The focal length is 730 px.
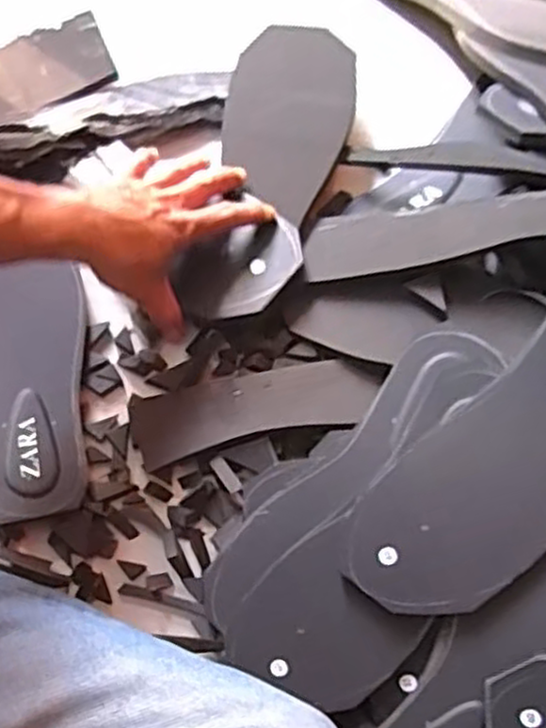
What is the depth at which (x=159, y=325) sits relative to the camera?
56.5 cm

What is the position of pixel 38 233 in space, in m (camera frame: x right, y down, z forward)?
(-0.141, -0.075, 0.449)

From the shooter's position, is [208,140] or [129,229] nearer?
[129,229]

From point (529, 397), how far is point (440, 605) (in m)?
0.136

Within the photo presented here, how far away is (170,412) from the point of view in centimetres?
54.2

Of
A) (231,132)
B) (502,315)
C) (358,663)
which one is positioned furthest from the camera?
(231,132)

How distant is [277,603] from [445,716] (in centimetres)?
12.4

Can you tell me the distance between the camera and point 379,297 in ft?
1.857

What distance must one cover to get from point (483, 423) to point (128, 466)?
242mm

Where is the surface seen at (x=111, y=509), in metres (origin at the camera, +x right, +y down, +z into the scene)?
(-0.117, 0.105, 0.513)

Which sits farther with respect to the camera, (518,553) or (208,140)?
(208,140)

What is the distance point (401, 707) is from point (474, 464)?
158 mm

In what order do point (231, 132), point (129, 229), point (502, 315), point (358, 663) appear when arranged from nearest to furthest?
1. point (358, 663)
2. point (129, 229)
3. point (502, 315)
4. point (231, 132)

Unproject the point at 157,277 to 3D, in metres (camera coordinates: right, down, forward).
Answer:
(-0.082, -0.056, 0.526)

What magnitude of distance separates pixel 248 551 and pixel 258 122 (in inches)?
13.56

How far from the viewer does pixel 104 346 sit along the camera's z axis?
572 millimetres

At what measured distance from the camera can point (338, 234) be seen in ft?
1.962

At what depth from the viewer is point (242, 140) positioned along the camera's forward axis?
25.02 inches

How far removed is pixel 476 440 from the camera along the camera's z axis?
47.6 centimetres

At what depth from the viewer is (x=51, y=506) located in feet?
1.593

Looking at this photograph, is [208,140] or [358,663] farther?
[208,140]

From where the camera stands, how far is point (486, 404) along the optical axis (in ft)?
1.578

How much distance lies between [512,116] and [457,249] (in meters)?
0.103
